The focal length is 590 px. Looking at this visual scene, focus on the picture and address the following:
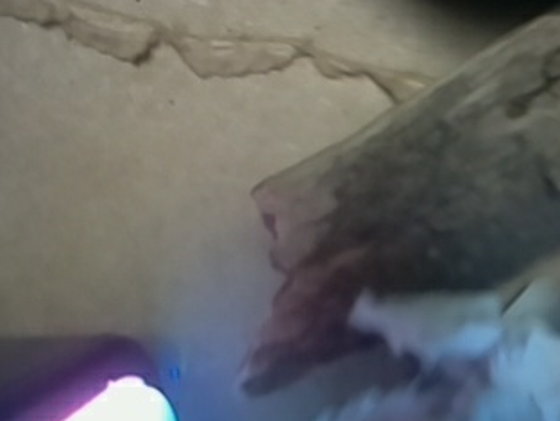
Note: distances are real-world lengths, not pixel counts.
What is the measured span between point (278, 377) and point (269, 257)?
0.044 ft

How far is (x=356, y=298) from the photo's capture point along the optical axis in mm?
64

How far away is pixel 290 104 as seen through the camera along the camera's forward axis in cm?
6.6

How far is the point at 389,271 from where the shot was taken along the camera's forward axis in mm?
62

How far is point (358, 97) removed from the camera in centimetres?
6.5

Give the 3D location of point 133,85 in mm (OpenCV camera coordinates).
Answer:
(-16, -14, 66)

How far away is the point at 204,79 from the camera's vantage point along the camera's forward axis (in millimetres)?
66

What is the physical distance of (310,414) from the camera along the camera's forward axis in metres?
0.07

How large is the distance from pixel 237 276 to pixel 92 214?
0.02 meters

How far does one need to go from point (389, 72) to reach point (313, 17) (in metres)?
0.01

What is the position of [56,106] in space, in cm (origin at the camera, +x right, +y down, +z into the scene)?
(-2.4, -1.1, 6.6)

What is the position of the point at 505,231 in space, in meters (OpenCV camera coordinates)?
(0.023, 0.002, 0.058)

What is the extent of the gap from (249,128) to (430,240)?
0.02 metres

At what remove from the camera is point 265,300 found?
0.07 m

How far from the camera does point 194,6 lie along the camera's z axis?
65mm

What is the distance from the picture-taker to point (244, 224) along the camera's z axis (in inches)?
2.60
